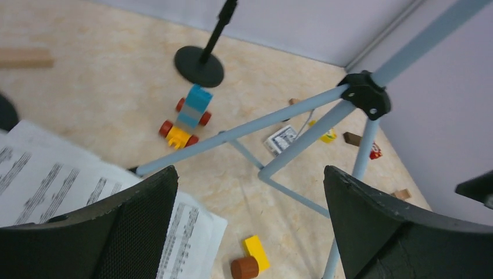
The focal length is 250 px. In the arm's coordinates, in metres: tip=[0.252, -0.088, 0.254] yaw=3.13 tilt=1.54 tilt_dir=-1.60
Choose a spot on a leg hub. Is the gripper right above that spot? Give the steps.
Leg hub: pixel (365, 96)
Going straight down, the gripper lands at: (160, 258)
Error right in the image ≈ 0.129 m
Error up in the image ≈ 0.120 m
Image right, in the arm's axes = (cos(yaw), sin(yaw)) = (cos(3.13), sin(3.13)) = (-1.000, 0.012)
Image up, in the arm's axes = (-sin(yaw), cos(yaw)) = (-0.012, -1.000)
Move = error right * image right + error up * image up = 0.129 * (-1.000, 0.012) + 0.120 * (-0.012, -1.000) = (-0.130, -0.118) m
Goal = tip + move = (0.252, -0.088) + (-0.130, -0.118) = (0.122, -0.206) m
Length of the move = sqrt((-0.130)^2 + (-0.118)^2) = 0.176 m
Lined up (within 0.02 m)? 0.176 >= 0.02, so no
